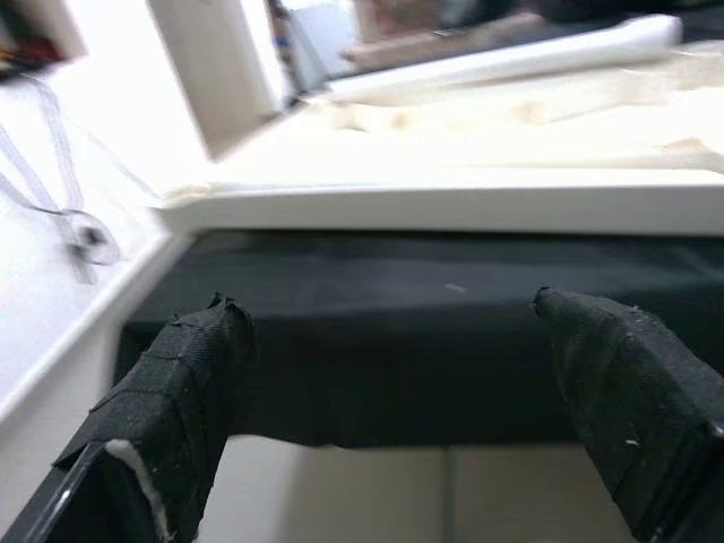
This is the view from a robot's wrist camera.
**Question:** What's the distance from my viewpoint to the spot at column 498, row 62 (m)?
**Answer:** Approximately 0.483 metres.

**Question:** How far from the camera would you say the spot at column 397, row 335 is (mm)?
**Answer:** 281 millimetres from the camera.

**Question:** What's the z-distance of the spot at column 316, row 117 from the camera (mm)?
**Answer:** The camera is 606 millimetres from the spot at column 316, row 117.

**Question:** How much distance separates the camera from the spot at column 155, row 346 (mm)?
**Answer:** The camera is 77 millimetres from the spot at column 155, row 346.

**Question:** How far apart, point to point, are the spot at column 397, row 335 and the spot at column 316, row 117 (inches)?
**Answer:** roughly 16.3 inches

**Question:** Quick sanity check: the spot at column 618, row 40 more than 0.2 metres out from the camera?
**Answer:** Yes.

